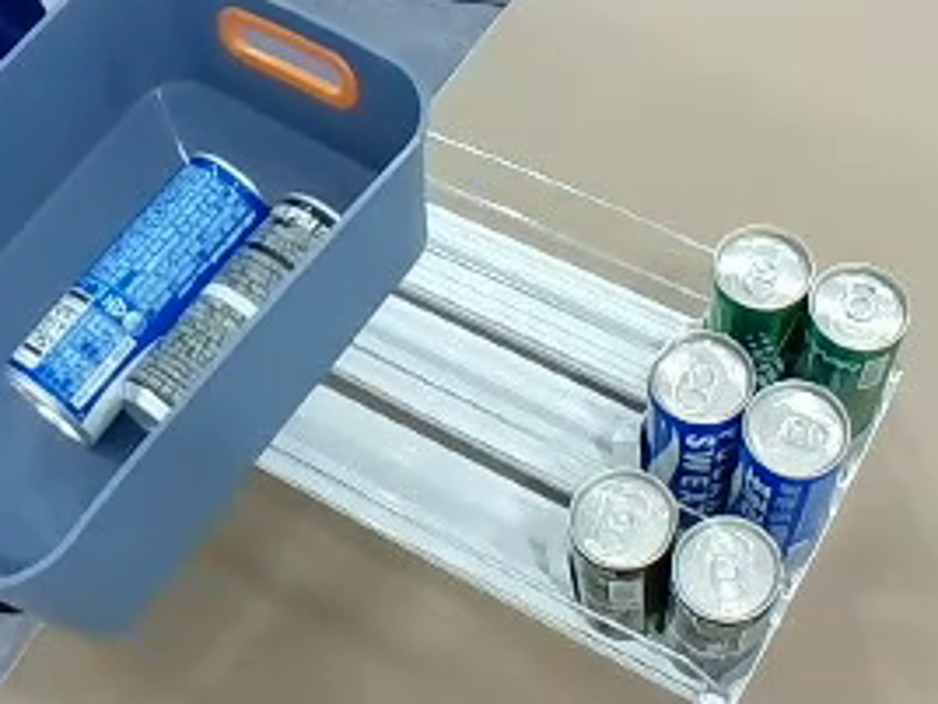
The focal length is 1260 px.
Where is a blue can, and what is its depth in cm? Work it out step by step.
Location: (701, 383)
Edges: (644, 415), (736, 437)
Apparent size = √((736 − 644)² + (437 − 415)²) = 95 px
Actual size ≈ 4.6 cm
Depth = focal length × actual size / apparent size = 1260 × 4.6 / 95 = 61.0 cm
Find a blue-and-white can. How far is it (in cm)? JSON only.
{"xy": [792, 422], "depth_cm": 57.8}
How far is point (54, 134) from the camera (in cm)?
62.7
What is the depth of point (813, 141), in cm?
82.4
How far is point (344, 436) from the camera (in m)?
0.763
